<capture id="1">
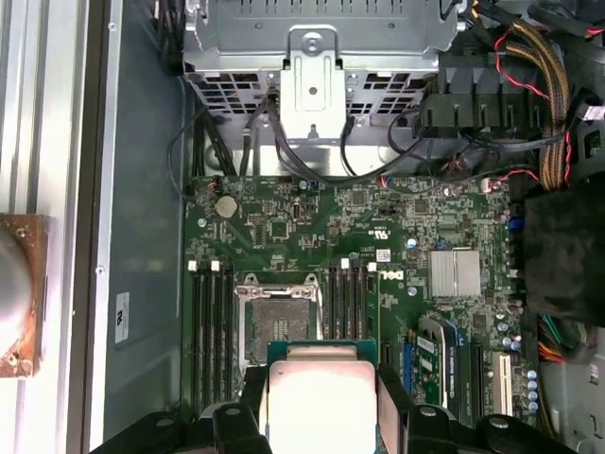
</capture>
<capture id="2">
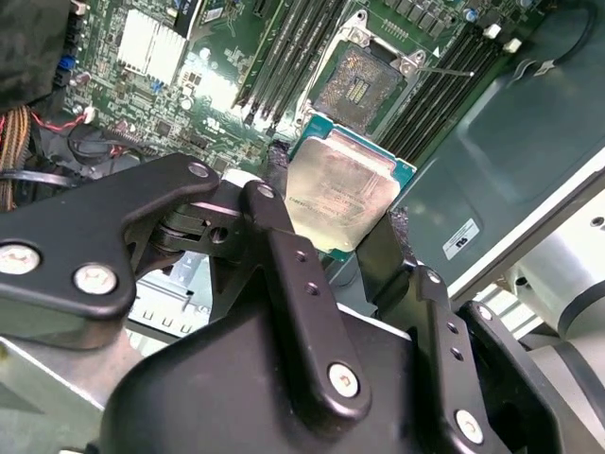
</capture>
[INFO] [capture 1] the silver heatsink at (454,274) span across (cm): 4.7
